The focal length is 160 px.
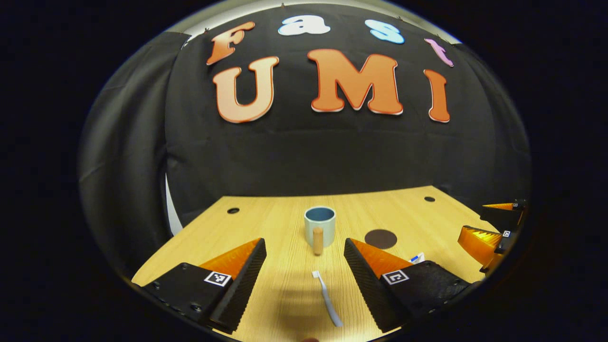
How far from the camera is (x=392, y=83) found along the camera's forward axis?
0.437 meters

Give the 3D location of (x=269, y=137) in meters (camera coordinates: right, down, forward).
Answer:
(-0.129, -0.155, 0.555)

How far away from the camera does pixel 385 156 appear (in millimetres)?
571

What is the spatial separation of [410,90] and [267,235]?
0.787m

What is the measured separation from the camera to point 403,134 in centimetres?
50.4

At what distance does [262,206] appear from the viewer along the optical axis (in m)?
0.549

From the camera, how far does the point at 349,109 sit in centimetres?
50.8

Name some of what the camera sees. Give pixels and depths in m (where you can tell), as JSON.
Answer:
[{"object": "dark round coaster", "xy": [381, 238], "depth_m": 0.314}, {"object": "cup", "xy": [319, 223], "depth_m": 0.294}, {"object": "wooden desktop", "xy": [266, 223], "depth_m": 0.429}, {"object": "toothbrush", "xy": [327, 299]}]

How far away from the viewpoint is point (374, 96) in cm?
47.2

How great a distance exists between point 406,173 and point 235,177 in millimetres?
751

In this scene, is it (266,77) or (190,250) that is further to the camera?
(266,77)

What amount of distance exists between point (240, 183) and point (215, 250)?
382mm

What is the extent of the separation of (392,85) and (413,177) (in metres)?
0.459

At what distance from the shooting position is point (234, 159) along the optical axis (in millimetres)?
588

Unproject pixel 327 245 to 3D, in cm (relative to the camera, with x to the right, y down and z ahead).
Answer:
(5.6, 19.1, 31.3)

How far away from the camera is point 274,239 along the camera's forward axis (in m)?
0.351

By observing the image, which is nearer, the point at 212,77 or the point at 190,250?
the point at 190,250
